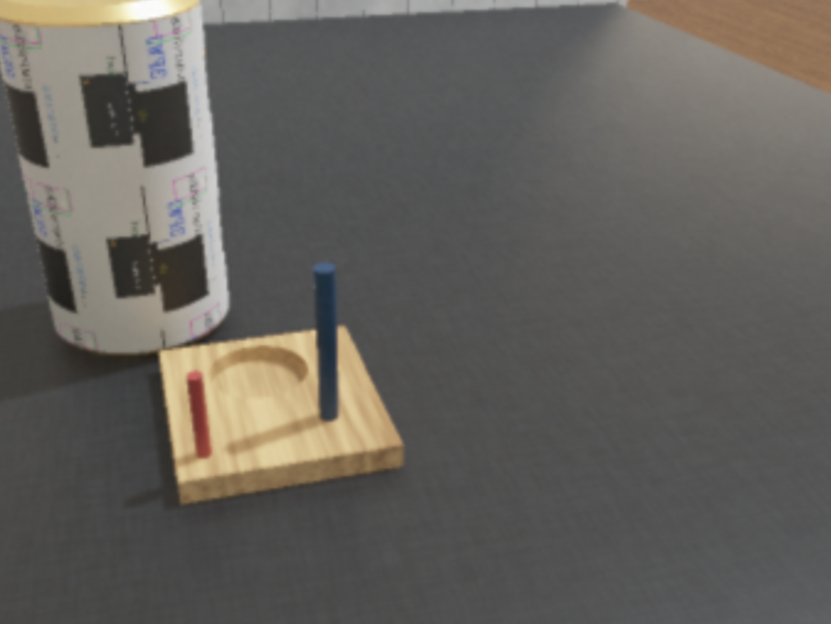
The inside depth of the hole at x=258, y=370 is 6 mm.
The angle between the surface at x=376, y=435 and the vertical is 88 deg.
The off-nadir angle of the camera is 61 deg.
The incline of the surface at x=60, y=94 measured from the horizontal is 90 deg.
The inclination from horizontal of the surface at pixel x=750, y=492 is 0 deg.
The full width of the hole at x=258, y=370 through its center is 34 mm.
